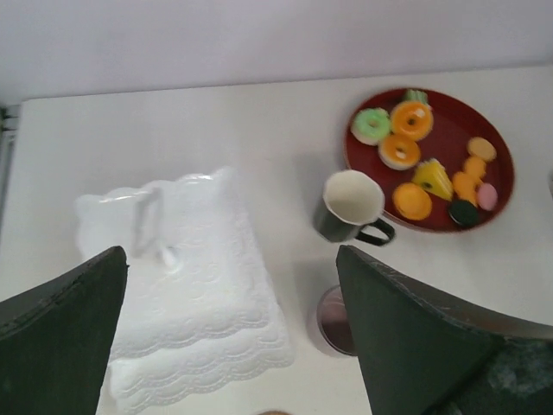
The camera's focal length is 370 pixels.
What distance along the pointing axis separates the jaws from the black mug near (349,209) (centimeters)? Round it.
27 cm.
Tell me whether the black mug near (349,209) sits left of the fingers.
No.
